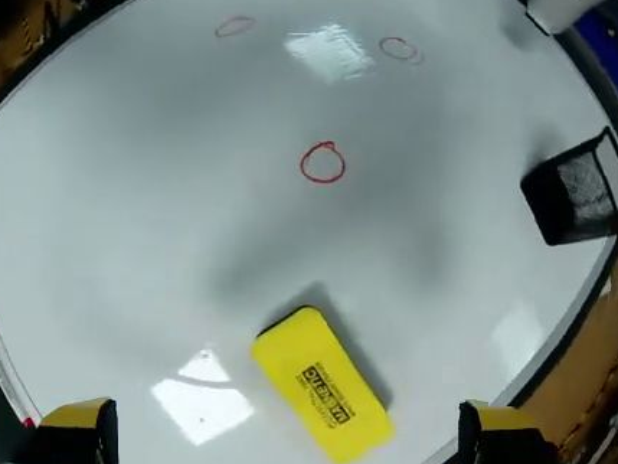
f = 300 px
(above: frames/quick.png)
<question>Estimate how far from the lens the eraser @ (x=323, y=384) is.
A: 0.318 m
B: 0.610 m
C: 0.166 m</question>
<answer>C</answer>
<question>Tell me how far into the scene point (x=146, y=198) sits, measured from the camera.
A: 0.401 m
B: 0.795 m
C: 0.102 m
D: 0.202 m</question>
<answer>D</answer>
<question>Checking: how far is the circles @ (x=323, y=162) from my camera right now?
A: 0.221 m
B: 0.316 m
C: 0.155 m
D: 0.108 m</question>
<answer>A</answer>
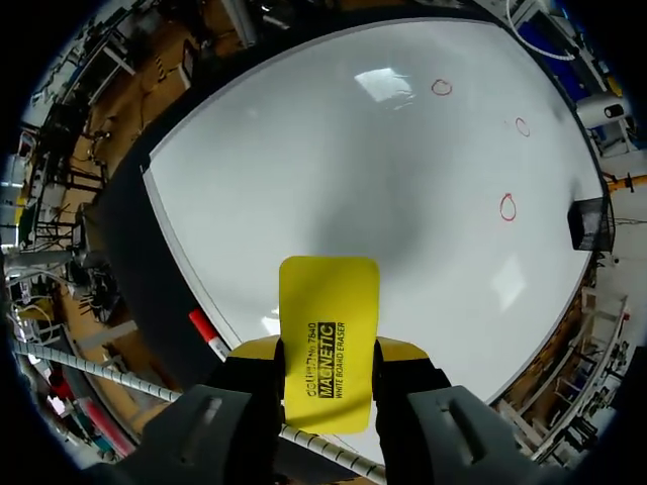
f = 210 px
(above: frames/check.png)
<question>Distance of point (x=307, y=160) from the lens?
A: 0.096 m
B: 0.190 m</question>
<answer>B</answer>
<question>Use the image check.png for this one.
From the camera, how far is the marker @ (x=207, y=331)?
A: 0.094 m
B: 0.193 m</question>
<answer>B</answer>
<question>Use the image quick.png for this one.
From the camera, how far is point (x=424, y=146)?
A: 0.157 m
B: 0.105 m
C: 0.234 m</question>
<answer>C</answer>
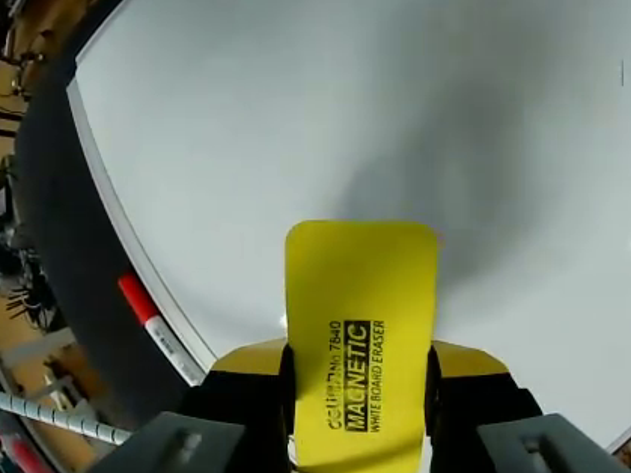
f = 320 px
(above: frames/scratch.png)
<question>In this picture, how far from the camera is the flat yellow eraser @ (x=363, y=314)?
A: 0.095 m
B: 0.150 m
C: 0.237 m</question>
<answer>A</answer>
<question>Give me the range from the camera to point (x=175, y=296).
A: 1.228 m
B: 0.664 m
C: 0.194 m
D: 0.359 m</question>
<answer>C</answer>
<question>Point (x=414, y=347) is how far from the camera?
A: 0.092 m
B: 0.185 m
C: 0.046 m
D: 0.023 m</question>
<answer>A</answer>
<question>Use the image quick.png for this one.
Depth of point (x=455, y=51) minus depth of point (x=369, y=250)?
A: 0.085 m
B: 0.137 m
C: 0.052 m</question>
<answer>C</answer>
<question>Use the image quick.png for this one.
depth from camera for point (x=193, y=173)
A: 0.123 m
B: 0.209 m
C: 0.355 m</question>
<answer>B</answer>
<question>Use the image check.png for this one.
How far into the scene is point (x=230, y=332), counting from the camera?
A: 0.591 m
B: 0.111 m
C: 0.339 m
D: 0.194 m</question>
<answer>D</answer>
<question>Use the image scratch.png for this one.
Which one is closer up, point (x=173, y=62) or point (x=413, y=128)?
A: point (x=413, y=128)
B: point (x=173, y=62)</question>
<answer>A</answer>
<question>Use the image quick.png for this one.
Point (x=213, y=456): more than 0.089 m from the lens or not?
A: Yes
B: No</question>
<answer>A</answer>
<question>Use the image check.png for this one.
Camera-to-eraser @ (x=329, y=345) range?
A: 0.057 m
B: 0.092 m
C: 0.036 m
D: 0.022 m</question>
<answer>B</answer>
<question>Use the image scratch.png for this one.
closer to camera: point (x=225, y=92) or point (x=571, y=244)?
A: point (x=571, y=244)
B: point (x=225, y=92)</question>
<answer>A</answer>
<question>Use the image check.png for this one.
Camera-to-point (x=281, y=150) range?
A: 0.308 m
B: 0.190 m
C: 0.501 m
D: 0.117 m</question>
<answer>B</answer>
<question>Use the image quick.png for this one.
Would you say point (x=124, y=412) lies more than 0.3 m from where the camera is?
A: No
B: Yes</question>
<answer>A</answer>
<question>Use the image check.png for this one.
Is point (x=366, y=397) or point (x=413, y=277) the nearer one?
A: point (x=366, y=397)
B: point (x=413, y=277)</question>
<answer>A</answer>
